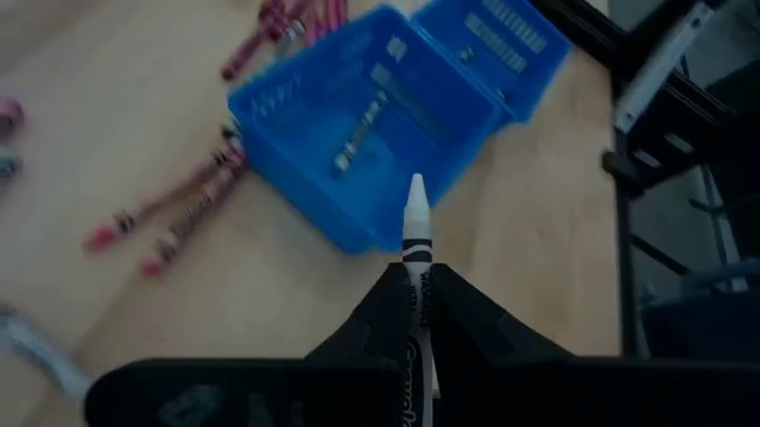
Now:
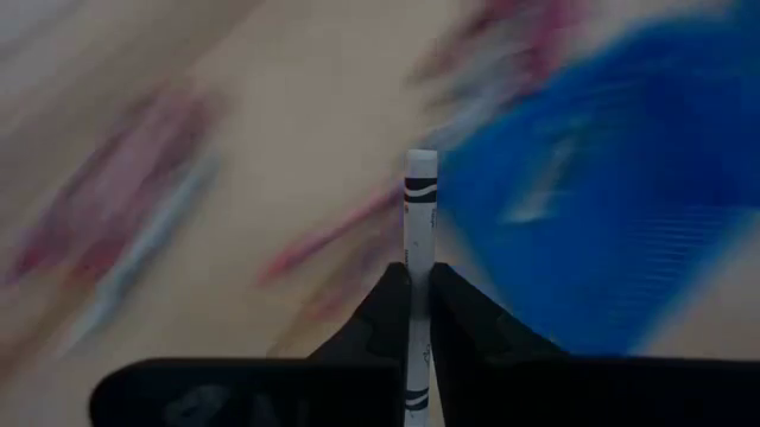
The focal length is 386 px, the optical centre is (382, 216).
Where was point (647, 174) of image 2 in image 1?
[436, 125]
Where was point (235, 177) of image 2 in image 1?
[57, 165]
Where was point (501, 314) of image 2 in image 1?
on the gripper
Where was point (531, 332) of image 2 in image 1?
on the gripper
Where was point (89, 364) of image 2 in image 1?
out of view
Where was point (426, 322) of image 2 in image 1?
on the gripper
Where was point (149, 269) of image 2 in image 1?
out of view
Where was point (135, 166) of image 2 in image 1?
out of view
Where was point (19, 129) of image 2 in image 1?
out of view
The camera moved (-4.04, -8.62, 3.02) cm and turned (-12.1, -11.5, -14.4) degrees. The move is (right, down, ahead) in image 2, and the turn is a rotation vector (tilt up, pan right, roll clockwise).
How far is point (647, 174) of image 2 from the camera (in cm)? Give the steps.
Same point in image 1: (436, 125)
Lens distortion: small
Without the rotation = (436, 125) rotated by (12.1, 11.5, 14.4) degrees = (561, 55)
Parallax in y = 55 - 174 = -119 px
Pixels from centre = 55 - 216 = -161 px
Depth = (focal length * move down - pixels from centre * move ahead) / parallax = (386 * (-8.62) - (-161) * 3.02) / (-119) = (-3327.32 - (-486.22)) / (-119) = -2841.1 / (-119) = 23.9 cm
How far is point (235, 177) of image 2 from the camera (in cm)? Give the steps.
Same point in image 1: (57, 165)
Lens distortion: small
Without the rotation = (57, 165) rotated by (12.1, 11.5, 14.4) degrees = (185, 25)
Parallax in y = 25 - 177 = -152 px
Pixels from centre = 25 - 216 = -191 px
Depth = (focal length * move down - pixels from centre * move ahead) / parallax = (386 * (-8.62) - (-191) * 3.02) / (-152) = (-3327.32 - (-576.82)) / (-152) = -2750.5 / (-152) = 18.1 cm
